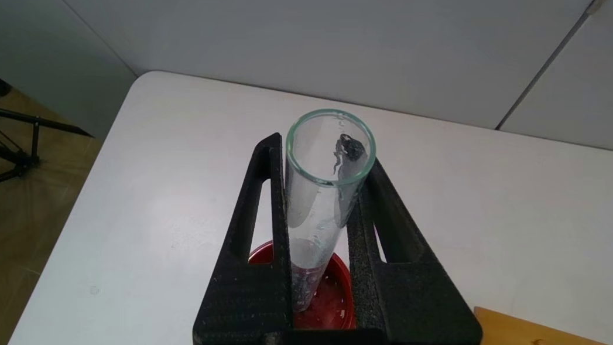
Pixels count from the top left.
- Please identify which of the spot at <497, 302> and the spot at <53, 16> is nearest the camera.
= spot at <497, 302>
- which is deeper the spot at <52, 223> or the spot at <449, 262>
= spot at <52, 223>
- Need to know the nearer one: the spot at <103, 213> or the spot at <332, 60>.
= spot at <332, 60>
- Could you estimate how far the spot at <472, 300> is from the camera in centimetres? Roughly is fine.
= 32
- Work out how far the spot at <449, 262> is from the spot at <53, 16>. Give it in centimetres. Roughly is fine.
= 46
